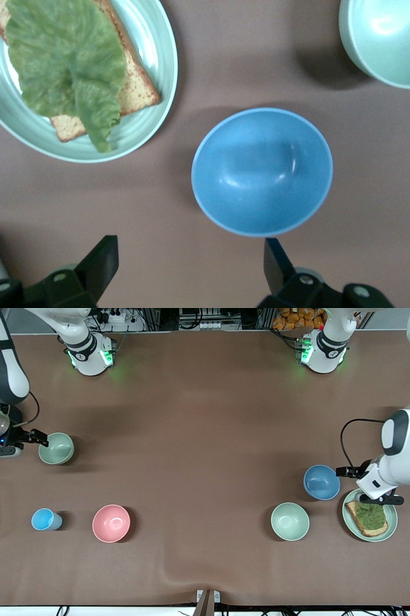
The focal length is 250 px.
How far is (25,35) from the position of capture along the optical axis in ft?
0.709

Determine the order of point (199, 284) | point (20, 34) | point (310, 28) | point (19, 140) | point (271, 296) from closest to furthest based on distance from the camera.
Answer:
1. point (271, 296)
2. point (20, 34)
3. point (310, 28)
4. point (19, 140)
5. point (199, 284)

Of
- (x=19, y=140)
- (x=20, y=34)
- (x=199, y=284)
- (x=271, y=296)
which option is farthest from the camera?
(x=199, y=284)

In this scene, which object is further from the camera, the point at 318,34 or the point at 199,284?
the point at 199,284

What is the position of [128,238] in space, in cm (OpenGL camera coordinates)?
(-10.5, -10.9, -33.2)

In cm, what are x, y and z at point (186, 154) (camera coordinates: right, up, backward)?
(-2.4, 0.3, -29.2)

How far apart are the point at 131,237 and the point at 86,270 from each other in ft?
0.749

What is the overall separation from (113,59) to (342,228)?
0.338 m

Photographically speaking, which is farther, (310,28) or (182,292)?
(182,292)

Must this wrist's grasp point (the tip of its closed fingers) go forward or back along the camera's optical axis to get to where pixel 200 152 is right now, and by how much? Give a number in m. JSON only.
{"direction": "forward", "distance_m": 0.069}

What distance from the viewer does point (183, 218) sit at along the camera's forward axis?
0.322 meters

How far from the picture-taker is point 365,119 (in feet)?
0.907

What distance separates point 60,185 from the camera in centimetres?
30.4

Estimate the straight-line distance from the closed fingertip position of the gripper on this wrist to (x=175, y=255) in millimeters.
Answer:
196

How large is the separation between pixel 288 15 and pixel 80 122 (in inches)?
9.17

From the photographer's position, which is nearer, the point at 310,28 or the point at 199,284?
the point at 310,28

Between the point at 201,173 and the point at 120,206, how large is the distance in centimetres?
12.8

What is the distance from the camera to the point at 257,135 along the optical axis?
27.5 cm

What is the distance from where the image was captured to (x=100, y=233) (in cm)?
33.0

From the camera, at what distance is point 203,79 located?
261mm

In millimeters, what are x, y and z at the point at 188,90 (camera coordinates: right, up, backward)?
(-20, 71, -265)

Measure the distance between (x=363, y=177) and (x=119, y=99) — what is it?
29.5cm

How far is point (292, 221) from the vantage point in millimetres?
260

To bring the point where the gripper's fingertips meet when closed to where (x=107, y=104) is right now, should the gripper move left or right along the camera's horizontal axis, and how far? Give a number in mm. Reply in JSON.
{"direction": "left", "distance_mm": 82}

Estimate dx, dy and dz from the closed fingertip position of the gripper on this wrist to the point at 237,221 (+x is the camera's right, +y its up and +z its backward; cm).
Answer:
(4.4, -0.9, -10.7)

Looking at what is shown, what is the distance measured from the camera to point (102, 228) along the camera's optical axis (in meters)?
0.327
